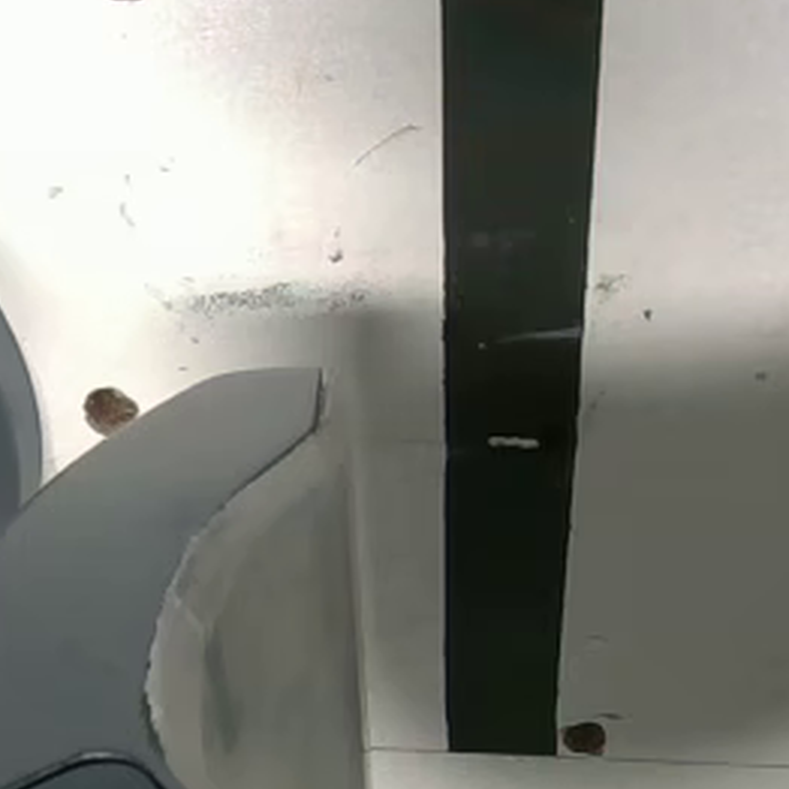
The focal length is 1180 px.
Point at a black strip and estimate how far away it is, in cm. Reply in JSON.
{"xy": [516, 311], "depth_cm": 16.9}
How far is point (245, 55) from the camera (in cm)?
15.2
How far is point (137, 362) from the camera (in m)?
0.179
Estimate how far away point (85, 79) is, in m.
0.156
